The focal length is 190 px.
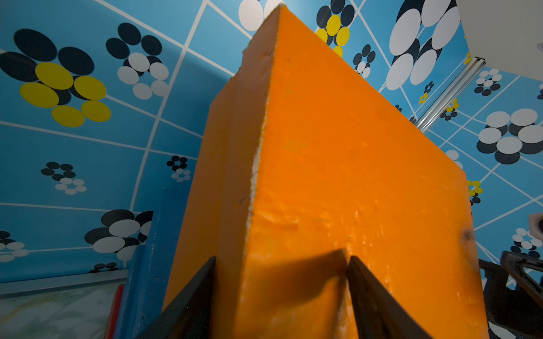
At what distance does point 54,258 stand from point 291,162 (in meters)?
0.598

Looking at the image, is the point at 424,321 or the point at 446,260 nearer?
the point at 424,321

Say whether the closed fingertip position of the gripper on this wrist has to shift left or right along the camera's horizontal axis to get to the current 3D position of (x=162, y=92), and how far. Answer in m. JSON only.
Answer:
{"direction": "left", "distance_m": 0.191}

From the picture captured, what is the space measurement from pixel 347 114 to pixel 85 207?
493 millimetres

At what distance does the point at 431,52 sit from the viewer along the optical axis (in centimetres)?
50.2

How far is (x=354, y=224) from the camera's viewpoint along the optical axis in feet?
0.365

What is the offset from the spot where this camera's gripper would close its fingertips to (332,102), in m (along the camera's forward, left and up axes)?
(0.018, -0.031, 0.082)

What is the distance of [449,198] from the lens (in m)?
0.231

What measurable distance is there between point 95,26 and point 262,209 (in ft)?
1.061

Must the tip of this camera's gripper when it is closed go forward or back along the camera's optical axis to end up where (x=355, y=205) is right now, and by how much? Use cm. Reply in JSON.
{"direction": "forward", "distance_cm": 1.9}

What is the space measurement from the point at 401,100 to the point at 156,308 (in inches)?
27.00

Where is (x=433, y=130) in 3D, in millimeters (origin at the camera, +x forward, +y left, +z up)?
(658, -528, 92)

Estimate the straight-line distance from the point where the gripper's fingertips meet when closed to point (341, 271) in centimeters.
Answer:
3.3

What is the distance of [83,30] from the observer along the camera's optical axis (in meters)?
0.234

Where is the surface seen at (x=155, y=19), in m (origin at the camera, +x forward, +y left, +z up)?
(0.254, 0.168, 0.176)

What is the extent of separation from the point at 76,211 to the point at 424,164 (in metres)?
0.569

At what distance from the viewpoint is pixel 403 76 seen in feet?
1.679

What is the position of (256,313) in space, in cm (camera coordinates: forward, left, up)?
(7.3, 0.9, -5.5)

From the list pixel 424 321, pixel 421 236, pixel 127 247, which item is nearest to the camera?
pixel 424 321

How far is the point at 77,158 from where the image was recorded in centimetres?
31.1

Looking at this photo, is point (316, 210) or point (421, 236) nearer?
point (316, 210)

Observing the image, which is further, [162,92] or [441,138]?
[441,138]

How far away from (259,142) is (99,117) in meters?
0.346

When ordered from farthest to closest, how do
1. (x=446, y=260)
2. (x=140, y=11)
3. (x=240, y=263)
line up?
(x=140, y=11), (x=446, y=260), (x=240, y=263)

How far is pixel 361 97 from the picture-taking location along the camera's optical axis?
13.8 centimetres

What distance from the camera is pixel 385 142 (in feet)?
0.500

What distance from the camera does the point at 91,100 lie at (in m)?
0.276
